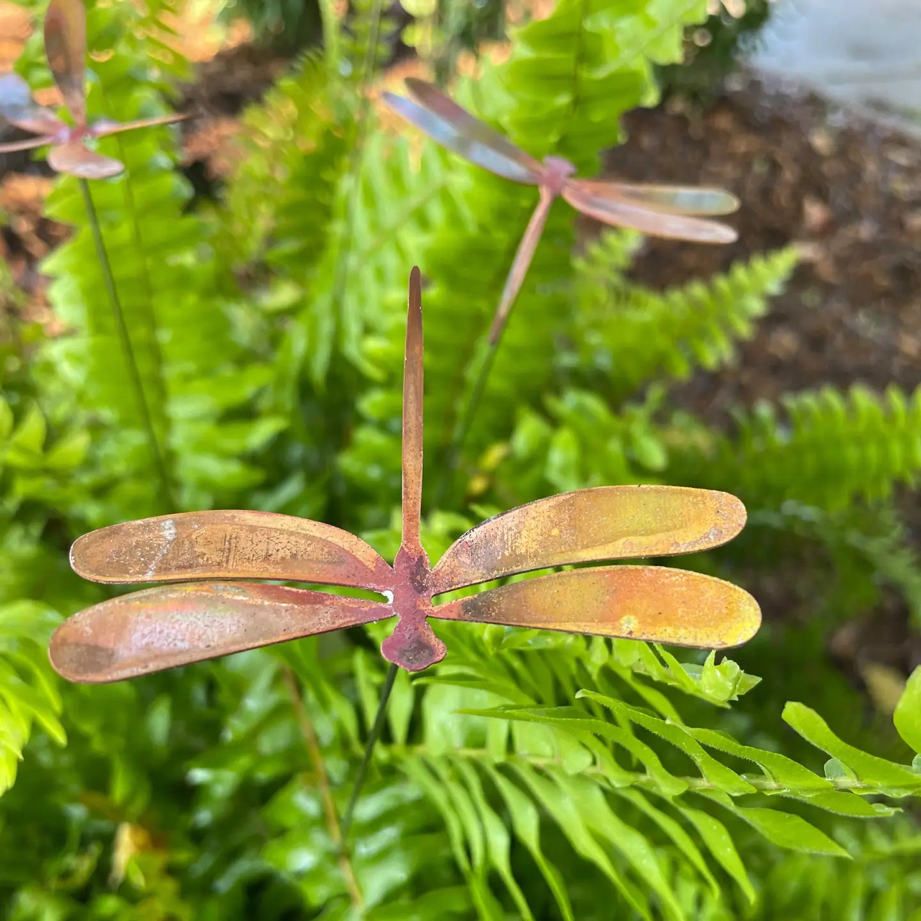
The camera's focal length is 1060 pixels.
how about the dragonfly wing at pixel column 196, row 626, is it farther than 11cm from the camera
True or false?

true

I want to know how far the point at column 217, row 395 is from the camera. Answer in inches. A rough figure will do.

15

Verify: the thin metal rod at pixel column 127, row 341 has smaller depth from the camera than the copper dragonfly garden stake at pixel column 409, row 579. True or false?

false

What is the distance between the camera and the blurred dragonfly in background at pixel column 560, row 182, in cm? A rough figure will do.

23

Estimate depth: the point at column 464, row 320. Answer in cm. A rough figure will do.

37

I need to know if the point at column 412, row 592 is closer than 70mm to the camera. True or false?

false

